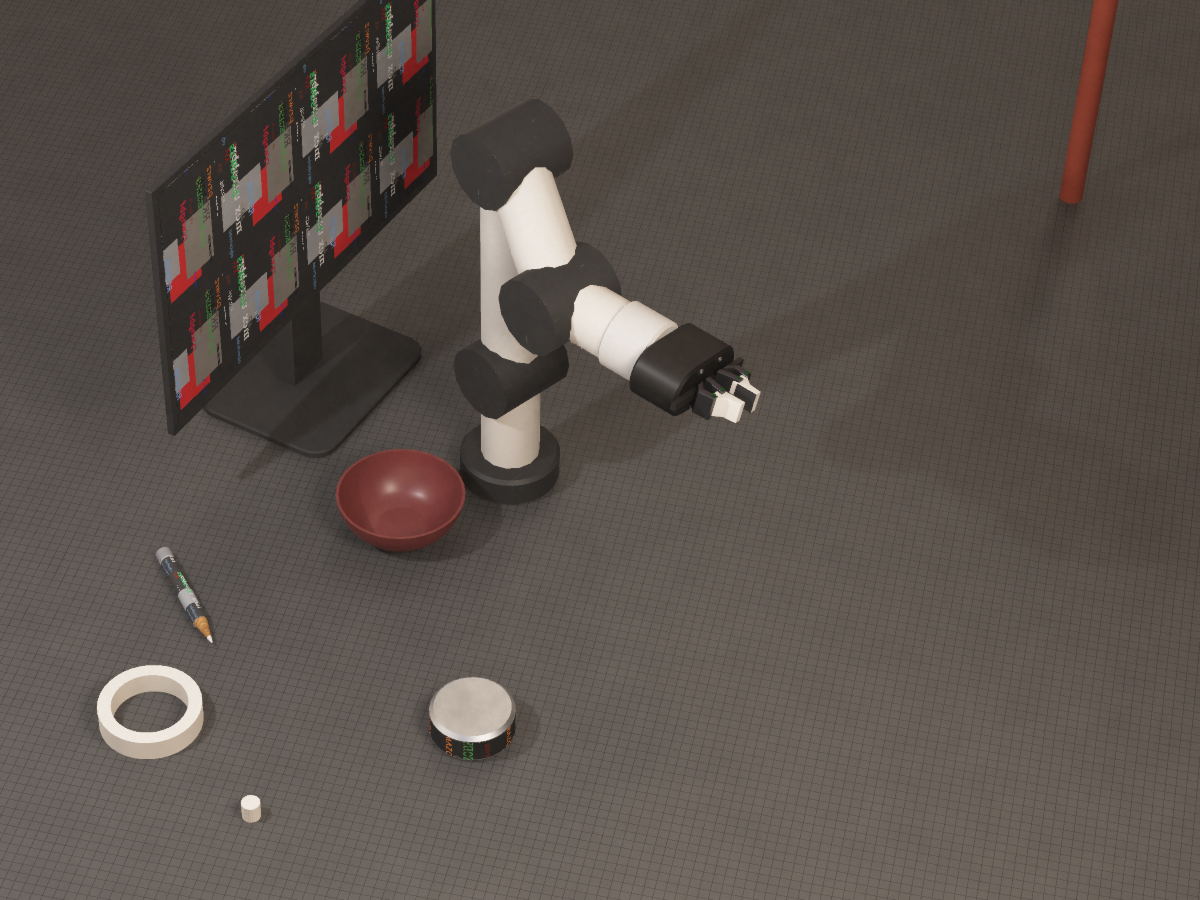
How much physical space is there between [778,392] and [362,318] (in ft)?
1.577

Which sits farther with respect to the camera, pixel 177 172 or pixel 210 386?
pixel 210 386

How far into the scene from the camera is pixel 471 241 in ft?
11.265

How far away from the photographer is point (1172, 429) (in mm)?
3231

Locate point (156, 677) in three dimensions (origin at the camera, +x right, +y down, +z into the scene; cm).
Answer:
(-44.0, 22.6, 288.7)

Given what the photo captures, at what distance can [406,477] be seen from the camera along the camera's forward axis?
10.184ft

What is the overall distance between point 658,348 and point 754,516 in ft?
1.326

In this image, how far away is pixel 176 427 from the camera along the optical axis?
9.824 ft

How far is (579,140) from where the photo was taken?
358.3cm

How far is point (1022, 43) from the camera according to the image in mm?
3763

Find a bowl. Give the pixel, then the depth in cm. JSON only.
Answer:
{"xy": [400, 499], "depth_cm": 310.3}

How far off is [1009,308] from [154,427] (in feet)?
3.251

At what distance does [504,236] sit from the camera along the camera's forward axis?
2.888 metres

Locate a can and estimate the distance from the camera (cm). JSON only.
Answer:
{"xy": [472, 718], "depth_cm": 284.1}

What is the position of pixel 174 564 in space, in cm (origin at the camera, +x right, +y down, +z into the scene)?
(-44.0, 11.8, 300.9)

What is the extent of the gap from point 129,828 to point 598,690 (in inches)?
19.11

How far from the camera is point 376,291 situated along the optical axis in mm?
3362

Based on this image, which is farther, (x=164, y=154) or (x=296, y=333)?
(x=164, y=154)
